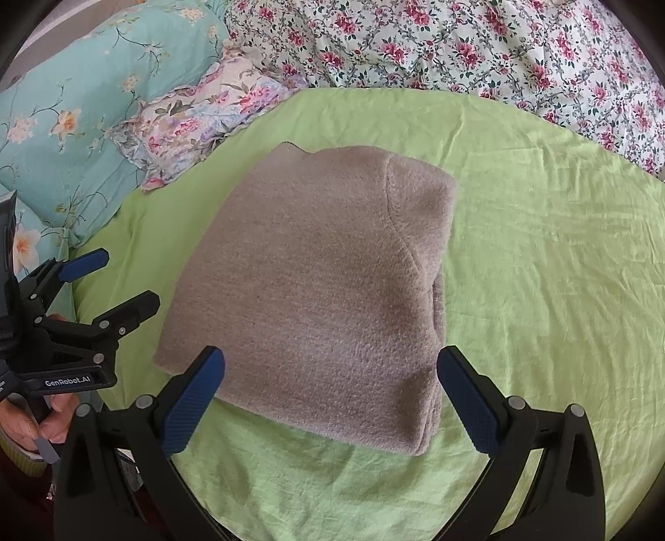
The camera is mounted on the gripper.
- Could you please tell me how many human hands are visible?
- One hand
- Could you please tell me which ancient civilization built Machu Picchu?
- The Inca
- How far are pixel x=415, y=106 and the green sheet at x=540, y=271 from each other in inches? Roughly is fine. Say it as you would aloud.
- Fourteen inches.
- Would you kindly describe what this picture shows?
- A folded brownish fuzzy garment or cloth lies on a light green sheet, with floral fabrics behind it and black grippers with blue pads in the foreground.
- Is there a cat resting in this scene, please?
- No, there is no cat in view.
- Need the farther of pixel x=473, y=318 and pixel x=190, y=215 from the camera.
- Pixel x=190, y=215.
